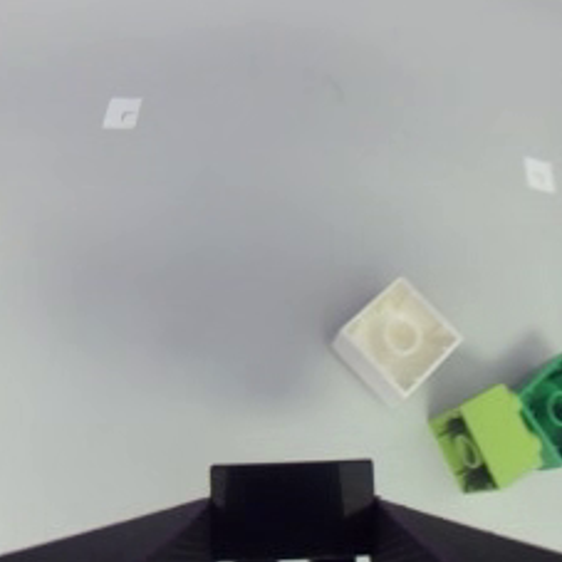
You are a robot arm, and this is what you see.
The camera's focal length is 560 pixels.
Supposing the image were spun a quarter turn four times, would the lime brick at (493, 436) lie to the right or left of the dark brick at (295, 516)?
right

From the camera's view, the white brick at (397, 337) is not on which side of the dark brick at (295, 516): left or right?
left

If I tell someone to run a cable straight from the camera to one object, which needs less cable, the dark brick at (295, 516) or the lime brick at (493, 436)?
the dark brick

Poking the lime brick at (493, 436) so it drifts away from the white brick at (397, 337): left or right side, as the camera sees it?
left

